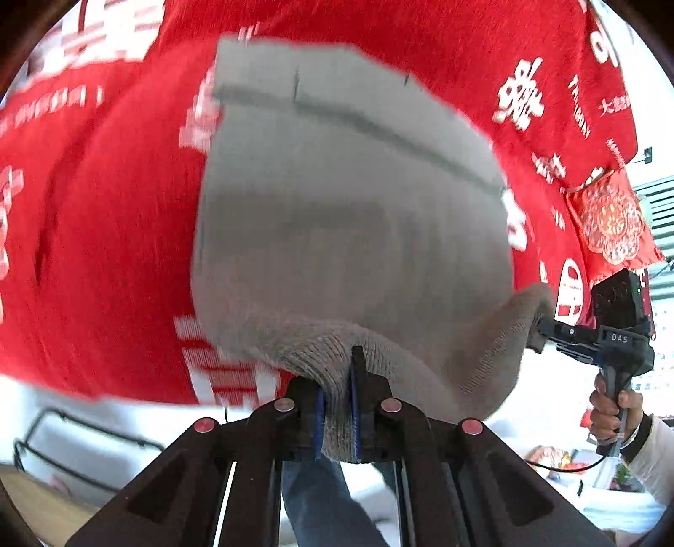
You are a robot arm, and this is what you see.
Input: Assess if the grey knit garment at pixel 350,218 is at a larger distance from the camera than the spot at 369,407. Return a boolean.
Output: True
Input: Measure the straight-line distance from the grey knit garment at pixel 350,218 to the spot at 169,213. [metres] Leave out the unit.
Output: 0.161
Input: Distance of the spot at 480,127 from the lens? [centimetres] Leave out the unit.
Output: 45.9
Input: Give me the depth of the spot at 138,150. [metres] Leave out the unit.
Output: 0.174
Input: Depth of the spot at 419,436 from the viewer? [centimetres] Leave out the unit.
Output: 6.4
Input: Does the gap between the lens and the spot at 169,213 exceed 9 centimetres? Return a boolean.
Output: True
